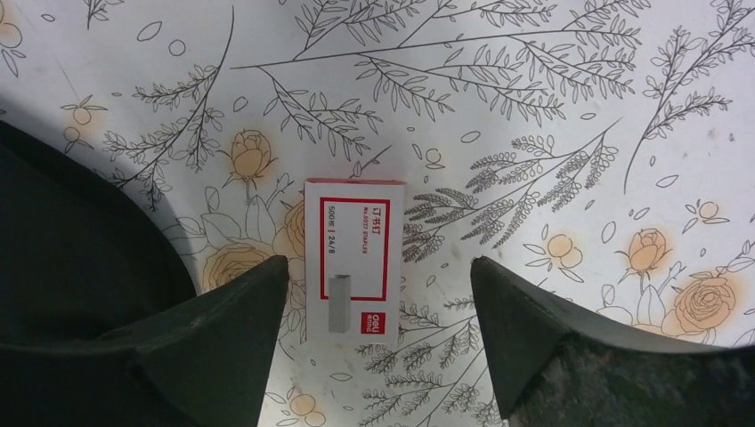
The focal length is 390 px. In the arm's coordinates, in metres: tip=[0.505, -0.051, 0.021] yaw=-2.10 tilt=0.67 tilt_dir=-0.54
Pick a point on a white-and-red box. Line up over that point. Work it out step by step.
White-and-red box: at (353, 206)
Going straight down, the gripper lands at: (379, 260)
Error right in the picture ≈ -0.010 m
Error up in the picture ≈ 0.022 m
Picture right, in the arm's axes = (cos(yaw), sin(yaw)) = (cos(-2.10), sin(-2.10)) = (-0.505, -0.863)
Picture up, in the arm's axes = (-sin(yaw), cos(yaw)) = (0.863, -0.505)
Move = error right × picture right + error up × picture up = -0.010 × (-0.505, -0.863) + 0.022 × (0.863, -0.505) = (0.024, -0.002) m
Target = tip + move = (0.505, -0.051) + (0.024, -0.002) = (0.529, -0.053) m
Distance to move = √(0.024² + (-0.002)²) = 0.024 m
Already lined up (within 0.02 m)? 0.024 ≥ 0.02, so no
